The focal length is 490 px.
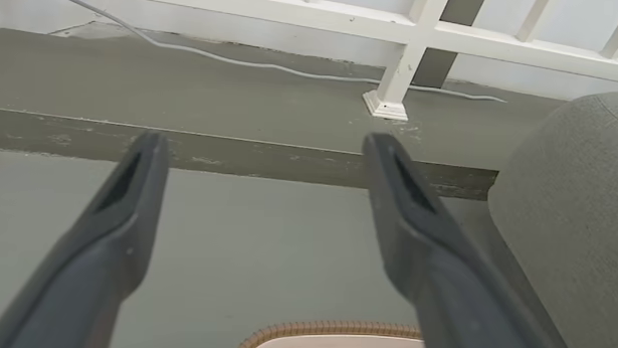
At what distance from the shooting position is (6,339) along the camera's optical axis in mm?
62

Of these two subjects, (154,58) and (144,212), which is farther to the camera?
(154,58)

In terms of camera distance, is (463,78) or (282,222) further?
(463,78)

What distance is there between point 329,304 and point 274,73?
1.507 ft

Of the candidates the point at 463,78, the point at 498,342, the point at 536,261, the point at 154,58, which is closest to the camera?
the point at 498,342

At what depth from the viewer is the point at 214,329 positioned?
588mm

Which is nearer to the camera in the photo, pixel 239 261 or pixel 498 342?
pixel 498 342

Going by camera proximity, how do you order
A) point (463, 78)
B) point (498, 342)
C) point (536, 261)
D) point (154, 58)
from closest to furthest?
point (498, 342) < point (536, 261) < point (154, 58) < point (463, 78)

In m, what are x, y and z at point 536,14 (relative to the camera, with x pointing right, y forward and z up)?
(0.388, 0.865, 0.275)

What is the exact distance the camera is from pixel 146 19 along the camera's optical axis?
36.83 inches

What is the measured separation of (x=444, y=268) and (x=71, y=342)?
2.12 inches

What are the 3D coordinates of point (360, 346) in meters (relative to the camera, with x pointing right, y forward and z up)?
(0.046, 0.490, -0.161)

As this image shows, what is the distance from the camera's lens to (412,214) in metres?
0.083

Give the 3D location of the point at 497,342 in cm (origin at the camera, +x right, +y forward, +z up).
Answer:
(2.4, 6.8, -2.1)

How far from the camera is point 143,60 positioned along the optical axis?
0.841m

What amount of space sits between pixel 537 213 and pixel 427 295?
0.623 meters

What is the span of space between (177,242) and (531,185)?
0.463m

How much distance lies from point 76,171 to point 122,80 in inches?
6.97

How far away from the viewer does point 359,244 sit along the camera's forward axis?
76.1cm

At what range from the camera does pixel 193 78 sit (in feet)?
2.771

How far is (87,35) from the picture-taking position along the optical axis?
2.805ft

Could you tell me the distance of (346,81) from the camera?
988 millimetres

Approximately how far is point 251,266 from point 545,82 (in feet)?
2.923
